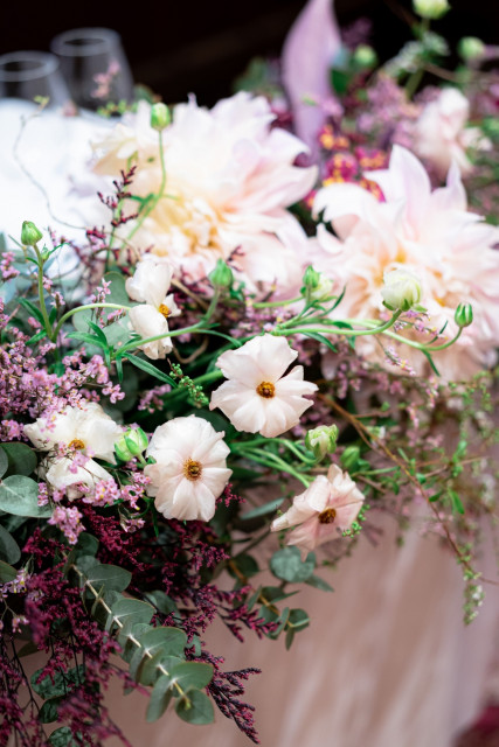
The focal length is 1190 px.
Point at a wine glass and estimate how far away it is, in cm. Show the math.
Pixel: (94, 67)
Edges: (69, 30), (117, 103)
Size in the image = √((117 - 69)² + (103 - 30)²) = 87 px
Physical size ≈ 10.2 cm
Depth = focal length × physical size / size in the image = 1190 × 10.2 / 87 = 139.5 cm
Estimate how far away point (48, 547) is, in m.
0.712
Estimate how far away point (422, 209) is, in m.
0.887
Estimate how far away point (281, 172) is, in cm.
89.7
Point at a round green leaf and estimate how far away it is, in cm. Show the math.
Pixel: (159, 698)
Edges: (151, 720), (166, 676)
Size in the image = √((166 - 151)² + (720 - 676)²) = 46 px
Physical size ≈ 2.6 cm
Depth = focal length × physical size / size in the image = 1190 × 2.6 / 46 = 67.3 cm
